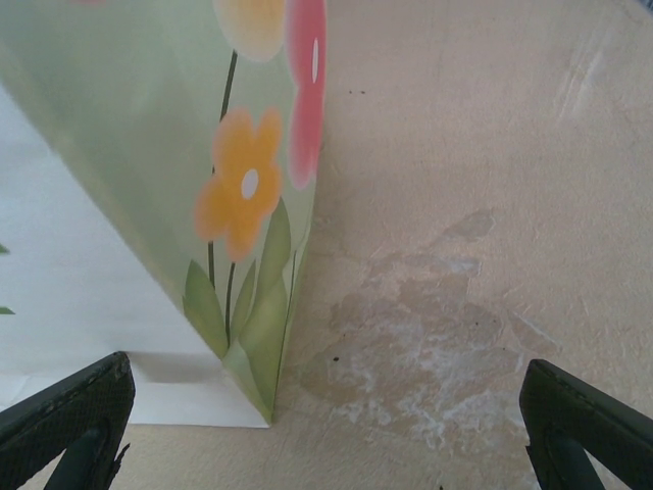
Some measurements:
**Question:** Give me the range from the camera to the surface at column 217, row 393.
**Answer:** 0.117 m.

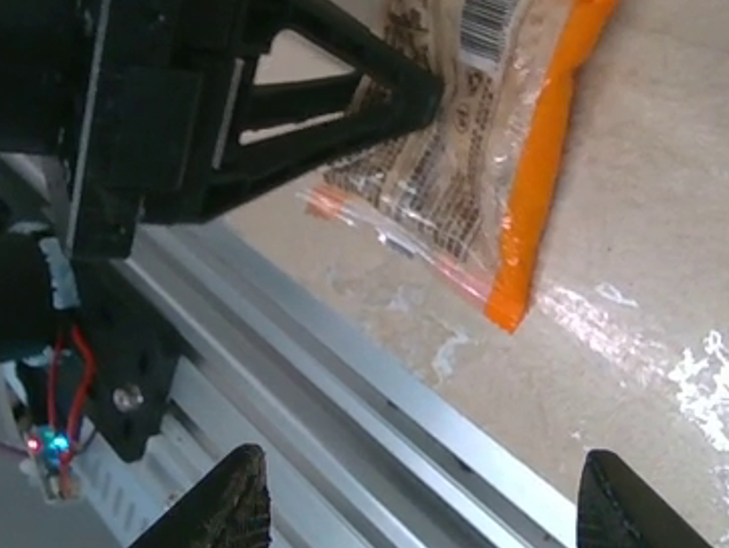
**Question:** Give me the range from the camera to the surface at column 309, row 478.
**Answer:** 0.299 m.

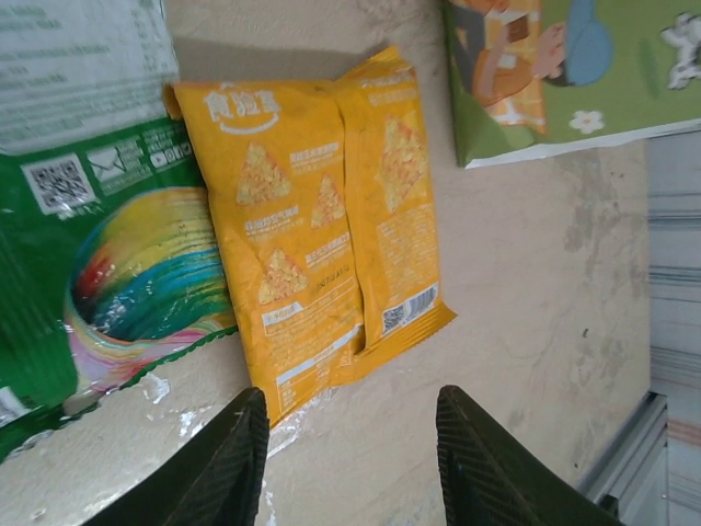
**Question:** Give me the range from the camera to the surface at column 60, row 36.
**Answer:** 0.097 m.

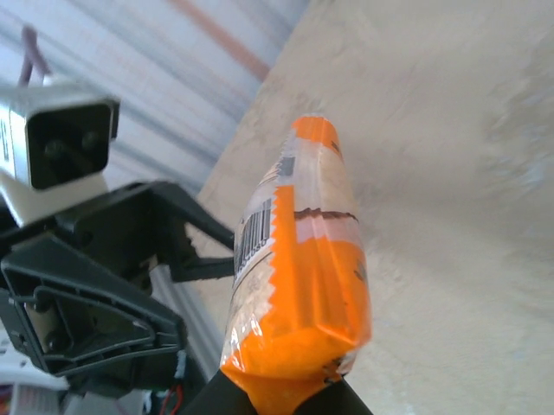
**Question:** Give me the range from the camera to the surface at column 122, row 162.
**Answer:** 0.675 m.

